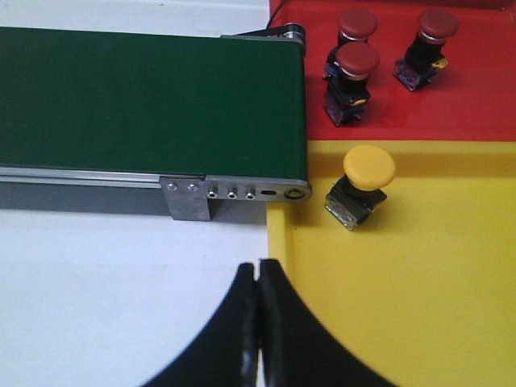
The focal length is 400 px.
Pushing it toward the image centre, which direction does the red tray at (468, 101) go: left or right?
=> left
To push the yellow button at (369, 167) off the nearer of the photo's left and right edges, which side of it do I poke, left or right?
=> left
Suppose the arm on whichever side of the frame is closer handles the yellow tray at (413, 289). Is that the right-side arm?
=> yes
